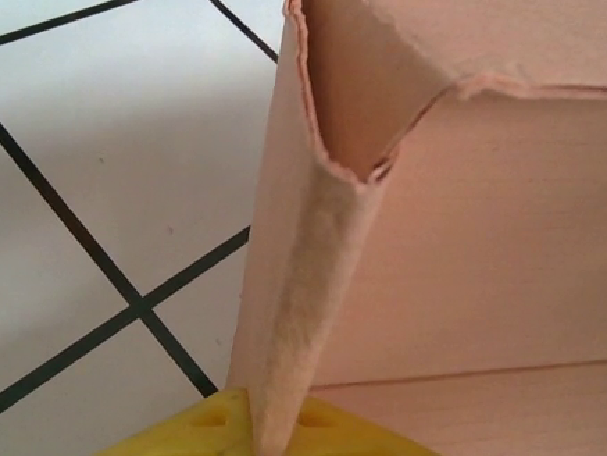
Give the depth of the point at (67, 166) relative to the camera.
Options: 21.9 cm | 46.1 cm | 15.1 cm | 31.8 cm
15.1 cm
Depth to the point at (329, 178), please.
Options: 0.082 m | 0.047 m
0.047 m
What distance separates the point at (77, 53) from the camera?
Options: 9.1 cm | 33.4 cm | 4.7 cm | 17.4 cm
17.4 cm
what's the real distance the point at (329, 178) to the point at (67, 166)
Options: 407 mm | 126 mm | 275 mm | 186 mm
126 mm
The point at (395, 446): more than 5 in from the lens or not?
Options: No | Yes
No
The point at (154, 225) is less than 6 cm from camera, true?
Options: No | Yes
No
